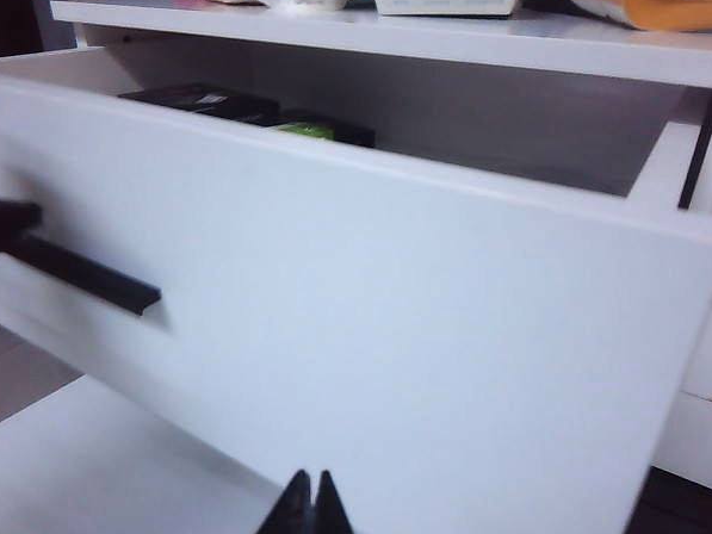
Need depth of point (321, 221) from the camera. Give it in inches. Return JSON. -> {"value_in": 8.0}
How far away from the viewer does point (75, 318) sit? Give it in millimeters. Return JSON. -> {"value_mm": 339}
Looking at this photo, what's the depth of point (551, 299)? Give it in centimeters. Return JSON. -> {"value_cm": 16.7}
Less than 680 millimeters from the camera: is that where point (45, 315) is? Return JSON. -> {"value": true}
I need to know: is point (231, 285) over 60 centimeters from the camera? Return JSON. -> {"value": false}
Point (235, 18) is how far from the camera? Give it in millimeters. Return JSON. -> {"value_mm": 438}
